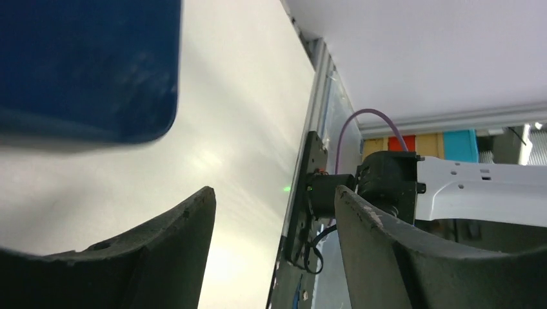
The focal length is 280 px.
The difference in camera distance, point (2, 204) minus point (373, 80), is -48.0 centimeters.
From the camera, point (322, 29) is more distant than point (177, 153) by 30.8 centimeters.
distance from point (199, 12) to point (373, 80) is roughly 45.7 centimeters
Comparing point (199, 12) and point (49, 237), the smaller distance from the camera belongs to point (49, 237).
